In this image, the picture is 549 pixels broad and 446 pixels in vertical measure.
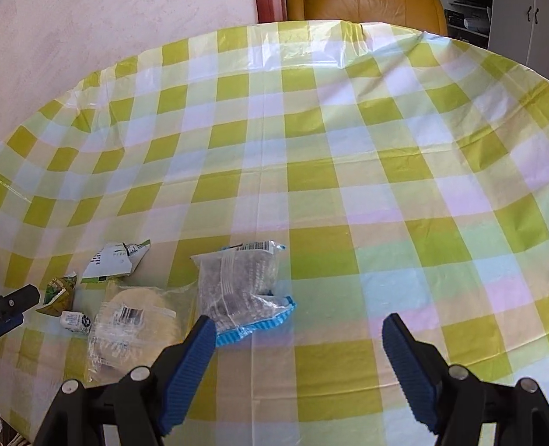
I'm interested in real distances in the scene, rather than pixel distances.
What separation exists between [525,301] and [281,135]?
1.164 ft

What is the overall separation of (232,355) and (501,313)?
22.3cm

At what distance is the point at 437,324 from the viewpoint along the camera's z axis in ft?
0.542

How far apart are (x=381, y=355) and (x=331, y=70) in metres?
0.444

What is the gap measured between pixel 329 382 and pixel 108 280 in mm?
202

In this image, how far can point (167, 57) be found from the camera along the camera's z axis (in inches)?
16.63

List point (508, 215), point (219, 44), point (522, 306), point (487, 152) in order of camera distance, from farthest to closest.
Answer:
1. point (219, 44)
2. point (487, 152)
3. point (508, 215)
4. point (522, 306)

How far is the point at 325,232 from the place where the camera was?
24.4 cm

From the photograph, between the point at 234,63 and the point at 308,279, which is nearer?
the point at 308,279

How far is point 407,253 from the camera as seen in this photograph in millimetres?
214

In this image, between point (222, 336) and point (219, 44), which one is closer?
point (222, 336)

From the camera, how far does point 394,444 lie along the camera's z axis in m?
0.114

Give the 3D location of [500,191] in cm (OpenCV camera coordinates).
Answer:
(25.1, -4.4, 22.3)

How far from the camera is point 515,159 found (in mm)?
210

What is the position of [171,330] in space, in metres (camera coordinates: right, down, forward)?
(-0.070, 0.069, 0.159)

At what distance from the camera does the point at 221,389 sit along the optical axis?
0.159m

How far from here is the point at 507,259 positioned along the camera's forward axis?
0.612ft

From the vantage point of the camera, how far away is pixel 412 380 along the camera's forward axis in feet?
0.225

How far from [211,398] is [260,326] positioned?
0.065 meters

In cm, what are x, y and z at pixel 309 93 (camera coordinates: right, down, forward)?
(5.3, -21.2, 40.1)

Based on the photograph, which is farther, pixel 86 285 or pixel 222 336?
pixel 86 285

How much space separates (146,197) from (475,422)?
1.224ft

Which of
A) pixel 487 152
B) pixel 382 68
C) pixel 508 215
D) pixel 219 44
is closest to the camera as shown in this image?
pixel 508 215
